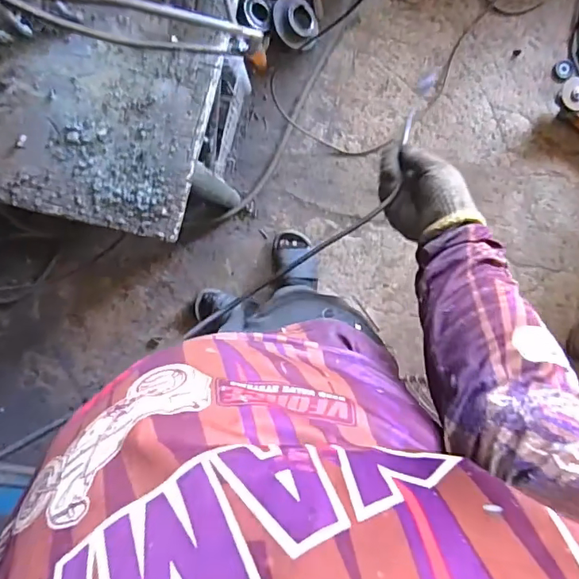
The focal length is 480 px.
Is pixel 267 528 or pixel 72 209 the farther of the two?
pixel 72 209

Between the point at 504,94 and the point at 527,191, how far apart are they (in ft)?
0.897

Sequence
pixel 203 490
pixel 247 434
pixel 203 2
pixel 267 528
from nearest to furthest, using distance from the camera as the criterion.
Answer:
pixel 267 528 < pixel 203 490 < pixel 247 434 < pixel 203 2

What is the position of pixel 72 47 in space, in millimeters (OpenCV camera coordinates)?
(-169, -191, 367)

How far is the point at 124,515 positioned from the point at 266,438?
0.270 feet

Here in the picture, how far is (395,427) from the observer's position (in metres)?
0.339

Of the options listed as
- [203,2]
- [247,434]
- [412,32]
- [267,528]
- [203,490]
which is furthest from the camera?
[412,32]

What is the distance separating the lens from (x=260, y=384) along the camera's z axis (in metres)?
0.343

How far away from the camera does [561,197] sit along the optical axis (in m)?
1.288

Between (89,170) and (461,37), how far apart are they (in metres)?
1.180

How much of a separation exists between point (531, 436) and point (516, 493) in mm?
82

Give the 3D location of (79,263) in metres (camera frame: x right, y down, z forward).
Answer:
(-0.532, -0.075, 1.272)

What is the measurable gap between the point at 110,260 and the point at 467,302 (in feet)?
3.480

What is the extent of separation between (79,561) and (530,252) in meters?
1.324

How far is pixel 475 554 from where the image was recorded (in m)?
0.186

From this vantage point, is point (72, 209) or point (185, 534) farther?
point (72, 209)

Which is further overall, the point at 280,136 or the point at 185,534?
the point at 280,136

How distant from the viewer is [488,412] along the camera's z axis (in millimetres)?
316

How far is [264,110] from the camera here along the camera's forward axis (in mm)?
1209

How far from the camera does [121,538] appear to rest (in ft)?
0.822

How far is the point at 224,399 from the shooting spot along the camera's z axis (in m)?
0.321

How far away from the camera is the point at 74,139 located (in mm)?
372

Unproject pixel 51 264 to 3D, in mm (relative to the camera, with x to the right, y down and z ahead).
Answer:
(-598, -73, 1269)
